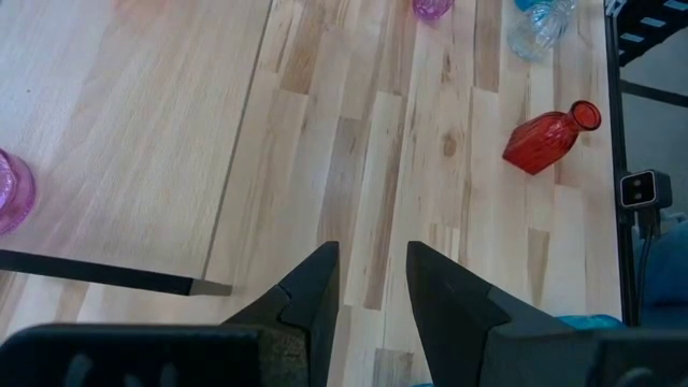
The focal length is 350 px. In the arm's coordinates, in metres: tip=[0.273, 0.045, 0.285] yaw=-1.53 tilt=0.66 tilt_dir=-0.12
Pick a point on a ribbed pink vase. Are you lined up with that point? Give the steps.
Ribbed pink vase: pixel (17, 186)
Spot straight below the gripper: (322, 292)
Offset right in the picture ≈ -0.209 m
Offset up in the picture ≈ 0.058 m
Picture right, in the arm's axes = (cos(yaw), sin(yaw)) = (cos(-1.53), sin(-1.53)) = (0.041, -0.999)
Picture up, in the arm's axes = (-sin(yaw), cos(yaw)) = (0.999, 0.041)
Move = offset right * picture right + offset up * picture up = -0.209 * (0.041, -0.999) + 0.058 * (0.999, 0.041) = (0.049, 0.211) m
Target = tip + move = (0.273, 0.045) + (0.049, 0.211) = (0.322, 0.256) m
Length of the move = sqrt(0.049^2 + 0.211^2) = 0.217 m
Lined up (within 0.02 m)? 0.217 >= 0.02, so no
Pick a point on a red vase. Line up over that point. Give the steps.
Red vase: pixel (543, 139)
Spot straight below the gripper: (322, 292)
Offset right in the picture ≈ 0.264 m
Offset up in the picture ≈ 0.179 m
Picture right, in the arm's axes = (cos(yaw), sin(yaw)) = (cos(-1.53), sin(-1.53)) = (0.041, -0.999)
Picture up, in the arm's axes = (-sin(yaw), cos(yaw)) = (0.999, 0.041)
Move = offset right * picture right + offset up * picture up = 0.264 * (0.041, -0.999) + 0.179 * (0.999, 0.041) = (0.190, -0.256) m
Target = tip + move = (0.273, 0.045) + (0.190, -0.256) = (0.463, -0.211) m
Length of the move = sqrt(0.190^2 + (-0.256)^2) = 0.319 m
Already lined up (within 0.02 m)? 0.319 >= 0.02, so no
